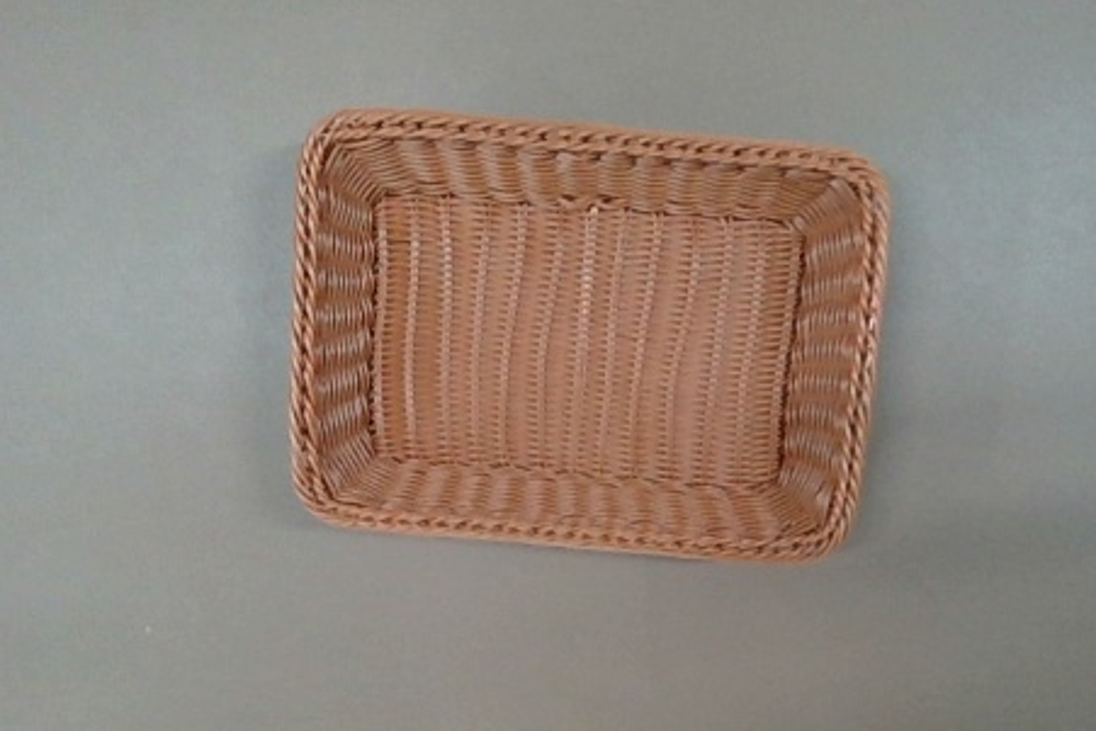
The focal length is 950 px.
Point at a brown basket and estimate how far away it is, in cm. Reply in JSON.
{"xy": [574, 333], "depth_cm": 61.8}
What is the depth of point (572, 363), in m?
0.621
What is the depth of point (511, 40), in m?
0.590
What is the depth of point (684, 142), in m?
0.541
